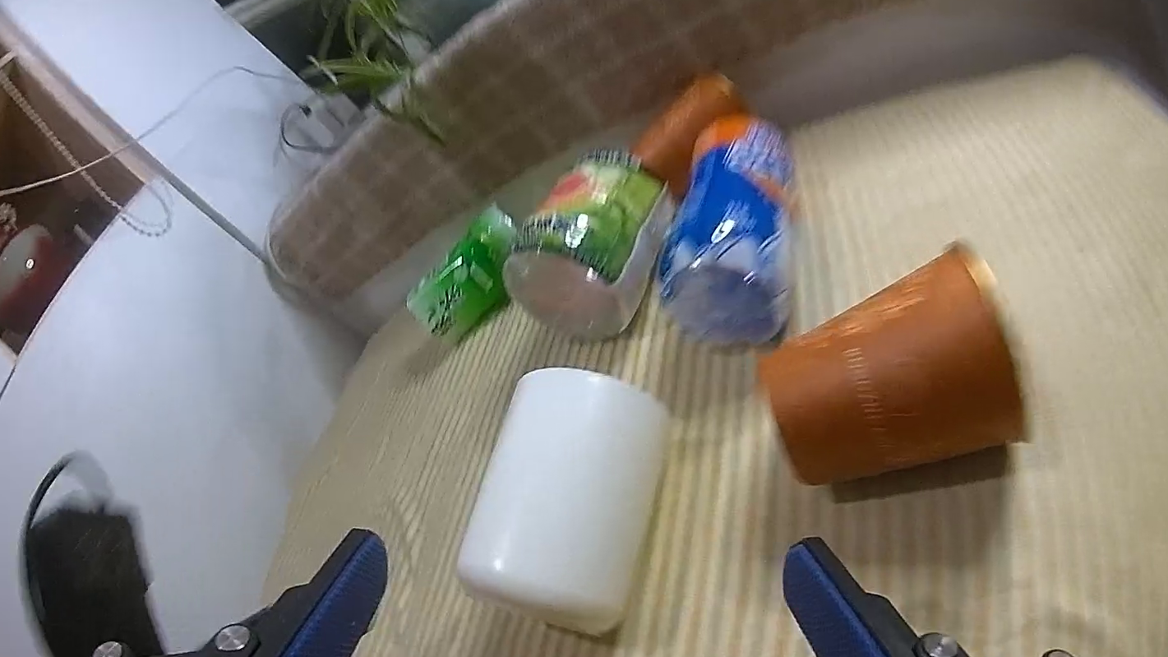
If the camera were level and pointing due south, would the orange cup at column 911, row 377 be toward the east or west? west
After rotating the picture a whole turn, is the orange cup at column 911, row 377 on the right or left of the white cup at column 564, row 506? right
